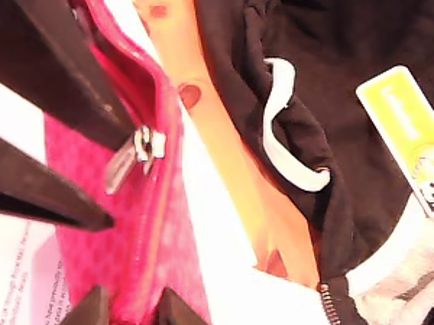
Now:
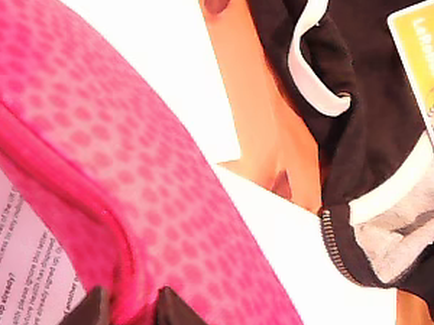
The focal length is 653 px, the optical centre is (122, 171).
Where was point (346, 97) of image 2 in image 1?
[325, 171]
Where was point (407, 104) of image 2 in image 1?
[390, 170]
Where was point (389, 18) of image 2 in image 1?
[358, 90]
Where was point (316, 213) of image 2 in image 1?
[314, 288]
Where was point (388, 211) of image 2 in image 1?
[387, 278]
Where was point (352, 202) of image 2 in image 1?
[349, 274]
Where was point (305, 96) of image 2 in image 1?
[285, 175]
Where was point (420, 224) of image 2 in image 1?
[421, 287]
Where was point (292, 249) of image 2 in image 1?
out of view
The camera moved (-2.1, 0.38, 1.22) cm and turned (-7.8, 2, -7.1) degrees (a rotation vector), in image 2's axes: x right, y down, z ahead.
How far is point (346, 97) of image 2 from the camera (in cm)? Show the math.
Match in image 1: (325, 171)
Lens distortion: small
Without the rotation = (325, 171) rotated by (7.8, -2, 7.1) degrees = (306, 106)
Shift in x = 306 - 346 = -40 px
Pixels from centre = 306 - 122 = 184 px
Depth = (focal length × move right - pixels from centre × move ahead) / shift = (653 × (-2.1) - 184 × 1.22) / (-40) = (-1371.3 - 224.48) / (-40) = -1595.78 / (-40) = 39.9 cm
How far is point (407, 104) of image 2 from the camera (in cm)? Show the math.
Match in image 1: (390, 170)
Lens distortion: small
Without the rotation = (390, 170) rotated by (7.8, -2, 7.1) degrees = (369, 113)
Shift in x = 369 - 407 = -38 px
Pixels from centre = 369 - 122 = 247 px
Depth = (focal length × move right - pixels from centre × move ahead) / shift = (653 × (-2.1) - 247 × 1.22) / (-38) = (-1371.3 - 301.34) / (-38) = -1672.64 / (-38) = 44.0 cm
